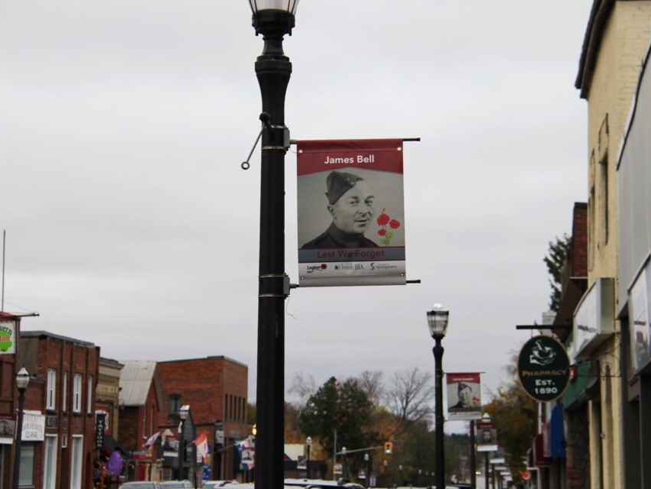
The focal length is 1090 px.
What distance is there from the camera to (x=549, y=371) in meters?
24.7

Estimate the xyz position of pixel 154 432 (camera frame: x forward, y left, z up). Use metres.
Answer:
(70.93, 11.10, -12.21)

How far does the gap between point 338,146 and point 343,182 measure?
316mm

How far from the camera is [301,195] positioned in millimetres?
8648

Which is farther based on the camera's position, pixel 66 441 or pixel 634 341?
pixel 66 441

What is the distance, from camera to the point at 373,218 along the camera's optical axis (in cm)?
866

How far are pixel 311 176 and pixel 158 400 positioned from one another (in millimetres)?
65046

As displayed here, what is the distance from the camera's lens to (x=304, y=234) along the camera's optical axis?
28.2 feet

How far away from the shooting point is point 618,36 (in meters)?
19.9

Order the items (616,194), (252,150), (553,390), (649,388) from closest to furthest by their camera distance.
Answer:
(252,150), (649,388), (616,194), (553,390)

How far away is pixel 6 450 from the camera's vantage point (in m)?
48.2

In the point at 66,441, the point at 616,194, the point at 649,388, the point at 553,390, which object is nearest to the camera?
the point at 649,388

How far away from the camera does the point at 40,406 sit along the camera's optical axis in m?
51.3

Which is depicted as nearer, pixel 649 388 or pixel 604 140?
pixel 649 388

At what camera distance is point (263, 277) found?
781cm

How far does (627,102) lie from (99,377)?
46.9 m

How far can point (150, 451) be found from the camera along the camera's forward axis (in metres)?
67.9

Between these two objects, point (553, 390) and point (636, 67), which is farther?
point (553, 390)

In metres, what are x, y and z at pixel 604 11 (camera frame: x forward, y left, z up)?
(21.07, -5.38, 4.48)

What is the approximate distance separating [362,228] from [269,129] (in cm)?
116

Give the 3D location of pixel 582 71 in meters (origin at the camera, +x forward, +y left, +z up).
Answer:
(25.15, -5.92, 3.98)

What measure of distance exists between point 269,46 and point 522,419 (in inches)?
2905

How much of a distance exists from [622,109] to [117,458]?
44551 millimetres
